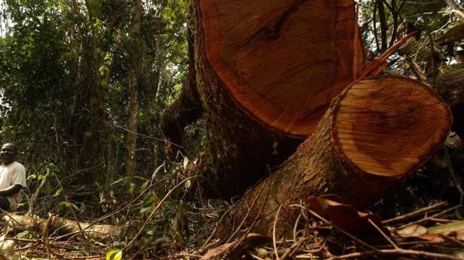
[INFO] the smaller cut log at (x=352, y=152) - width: 34 centimeters
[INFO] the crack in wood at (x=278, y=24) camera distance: 190 centimeters
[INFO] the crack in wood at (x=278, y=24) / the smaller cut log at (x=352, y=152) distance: 73 centimeters
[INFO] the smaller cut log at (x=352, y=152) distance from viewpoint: 144 centimeters
